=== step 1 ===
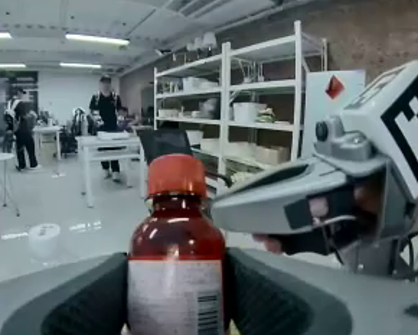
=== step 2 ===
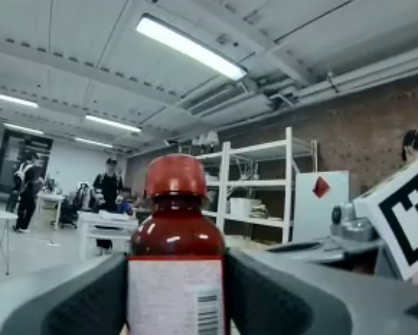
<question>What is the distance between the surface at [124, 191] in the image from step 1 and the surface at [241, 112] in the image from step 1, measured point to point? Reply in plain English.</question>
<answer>A string stretched from the surface at [124, 191] in the image from step 1 to the surface at [241, 112] in the image from step 1 would measure 6.3 ft.</answer>
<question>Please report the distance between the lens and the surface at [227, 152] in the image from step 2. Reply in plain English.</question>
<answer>Seen from the camera, the surface at [227, 152] in the image from step 2 lies at a depth of 9.9 ft.</answer>
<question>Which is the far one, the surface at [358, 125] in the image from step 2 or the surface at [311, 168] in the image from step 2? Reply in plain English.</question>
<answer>Of the surface at [358, 125] in the image from step 2 and the surface at [311, 168] in the image from step 2, the one sitting further away is the surface at [311, 168] in the image from step 2.</answer>
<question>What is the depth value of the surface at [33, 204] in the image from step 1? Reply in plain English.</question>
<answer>The estimated depth of the surface at [33, 204] in the image from step 1 from the camera is 7.1 ft.</answer>
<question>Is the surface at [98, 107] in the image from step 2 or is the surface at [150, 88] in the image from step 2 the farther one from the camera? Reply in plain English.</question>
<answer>Of the surface at [98, 107] in the image from step 2 and the surface at [150, 88] in the image from step 2, the camera is farther from the surface at [98, 107] in the image from step 2.</answer>
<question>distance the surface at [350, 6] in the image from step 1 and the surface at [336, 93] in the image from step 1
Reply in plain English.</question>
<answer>In the real scene, the surface at [350, 6] in the image from step 1 and the surface at [336, 93] in the image from step 1 are separated by 3.9 ft, point to point.</answer>
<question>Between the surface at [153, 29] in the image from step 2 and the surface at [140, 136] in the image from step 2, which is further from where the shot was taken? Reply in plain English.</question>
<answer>Between the surface at [140, 136] in the image from step 2 and the surface at [153, 29] in the image from step 2, the object deeper in the scene is the surface at [140, 136] in the image from step 2.</answer>
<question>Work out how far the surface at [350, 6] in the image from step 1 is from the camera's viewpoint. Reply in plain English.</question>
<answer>The camera sees the surface at [350, 6] in the image from step 1 at a depth of 6.0 ft.</answer>
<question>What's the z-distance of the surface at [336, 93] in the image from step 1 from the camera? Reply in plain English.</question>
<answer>The distance between the camera and the surface at [336, 93] in the image from step 1 comes out to 5.6 ft.</answer>
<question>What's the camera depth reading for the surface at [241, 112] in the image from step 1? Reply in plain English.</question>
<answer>Looking through the camera, the surface at [241, 112] in the image from step 1 is about 8.2 ft away.</answer>
